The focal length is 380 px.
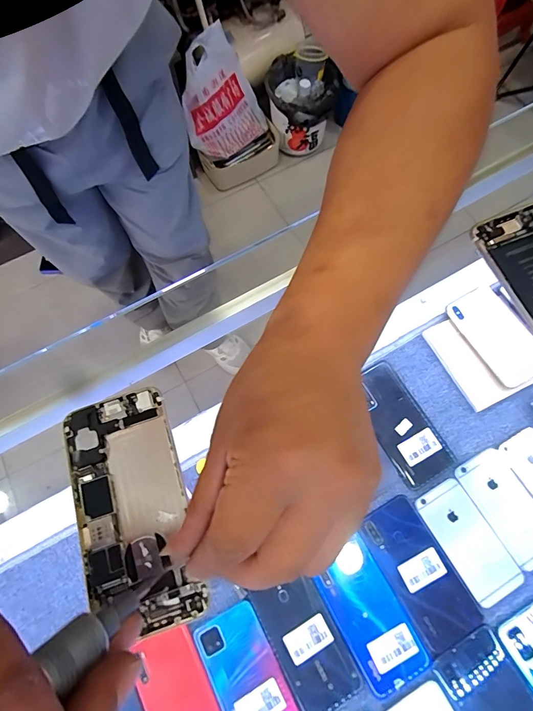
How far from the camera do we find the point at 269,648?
0.426 metres

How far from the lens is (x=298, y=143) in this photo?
4.583 feet

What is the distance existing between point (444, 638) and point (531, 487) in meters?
0.208

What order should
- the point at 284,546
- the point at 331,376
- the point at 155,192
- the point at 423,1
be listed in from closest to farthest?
the point at 284,546
the point at 331,376
the point at 423,1
the point at 155,192

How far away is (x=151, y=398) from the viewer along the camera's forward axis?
248 millimetres

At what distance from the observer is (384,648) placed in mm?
418

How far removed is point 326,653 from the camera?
42.3cm

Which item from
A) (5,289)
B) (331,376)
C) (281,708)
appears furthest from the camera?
(5,289)

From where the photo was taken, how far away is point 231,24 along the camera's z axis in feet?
4.090

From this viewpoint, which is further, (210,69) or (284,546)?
(210,69)

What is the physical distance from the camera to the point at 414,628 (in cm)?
42.8

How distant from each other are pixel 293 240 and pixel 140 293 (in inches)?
24.73

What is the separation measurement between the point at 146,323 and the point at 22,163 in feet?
2.134

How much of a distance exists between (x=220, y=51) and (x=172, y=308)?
0.848 metres

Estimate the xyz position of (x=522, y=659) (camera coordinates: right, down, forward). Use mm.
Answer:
(282, 335, 415)

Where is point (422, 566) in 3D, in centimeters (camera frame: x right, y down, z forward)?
(18.5, 25.0, 44.5)

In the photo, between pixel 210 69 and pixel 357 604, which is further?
pixel 210 69

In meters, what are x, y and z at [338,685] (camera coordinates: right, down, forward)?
(0.080, 0.364, 0.413)

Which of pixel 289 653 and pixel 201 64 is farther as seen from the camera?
pixel 201 64

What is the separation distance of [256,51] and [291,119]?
0.882 feet

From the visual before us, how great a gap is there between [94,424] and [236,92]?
139.2 centimetres

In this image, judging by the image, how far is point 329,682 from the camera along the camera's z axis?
0.414 meters

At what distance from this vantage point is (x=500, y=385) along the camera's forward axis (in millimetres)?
505
